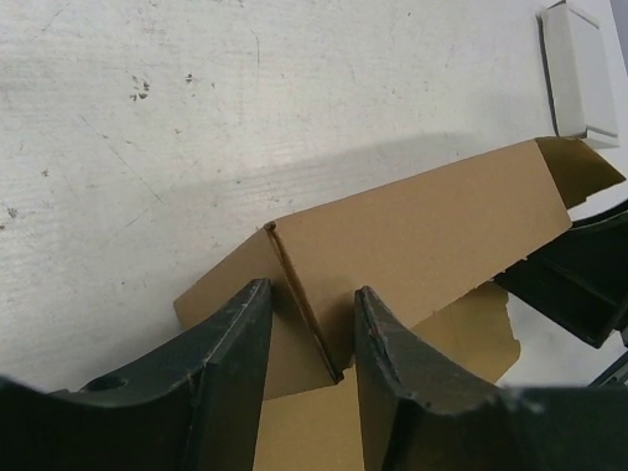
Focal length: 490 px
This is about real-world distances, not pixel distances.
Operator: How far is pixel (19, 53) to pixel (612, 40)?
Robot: From pixel (19, 53) to pixel (612, 40) it is 0.651 m.
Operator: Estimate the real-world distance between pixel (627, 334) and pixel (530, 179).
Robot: distance from pixel (627, 334) to pixel (530, 179) is roughly 0.103 m
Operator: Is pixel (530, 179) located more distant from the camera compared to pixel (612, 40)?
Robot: nope
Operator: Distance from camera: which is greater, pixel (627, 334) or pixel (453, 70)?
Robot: Between pixel (627, 334) and pixel (453, 70), the greater distance from the camera belongs to pixel (453, 70).
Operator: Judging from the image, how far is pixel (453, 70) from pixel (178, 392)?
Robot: Measured in 3D, the distance from pixel (453, 70) to pixel (178, 392) is 0.360 m.
